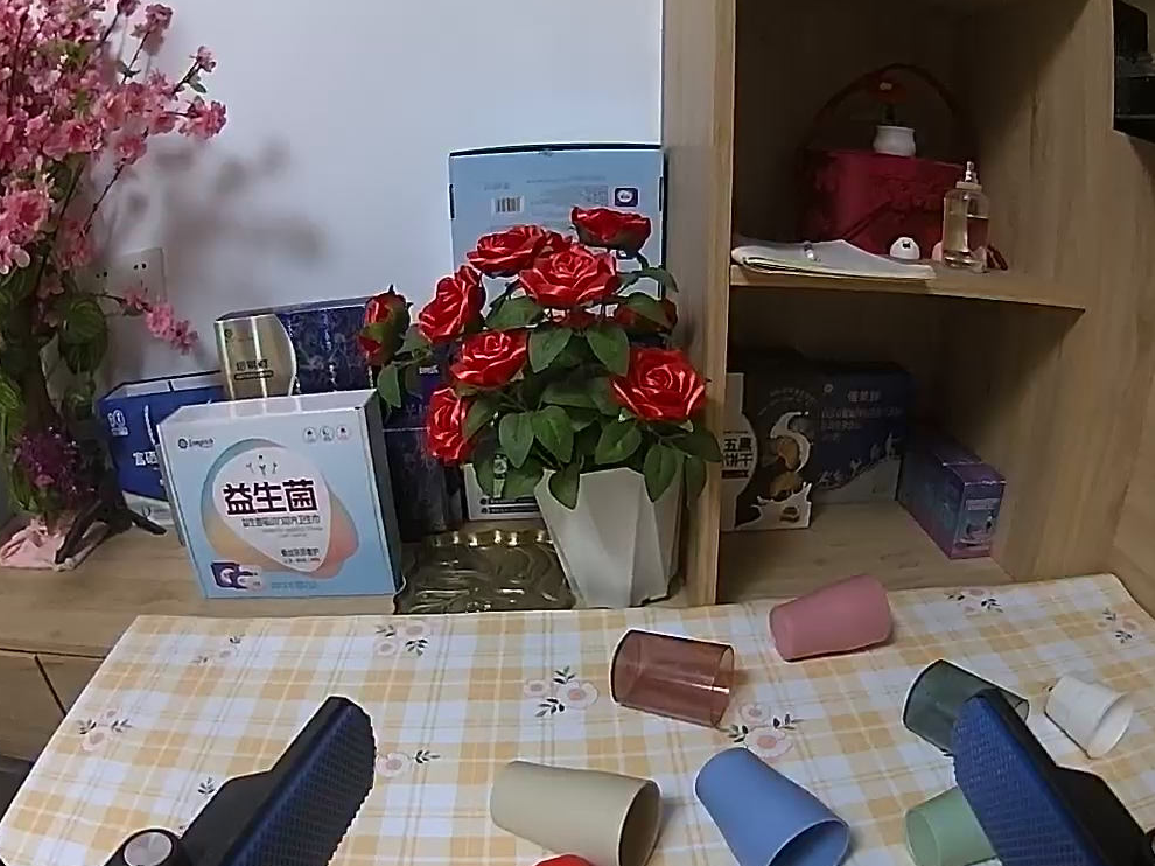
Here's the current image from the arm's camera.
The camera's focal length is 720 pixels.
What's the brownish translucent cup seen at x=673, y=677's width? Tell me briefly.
About 7.0 cm.
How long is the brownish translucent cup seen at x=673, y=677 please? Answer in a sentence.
It comes to about 10.0 cm.
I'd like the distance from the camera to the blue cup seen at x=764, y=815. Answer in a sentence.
I'd estimate 42.7 cm.
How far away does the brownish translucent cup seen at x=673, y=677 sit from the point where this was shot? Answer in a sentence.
Its depth is about 58.2 cm.
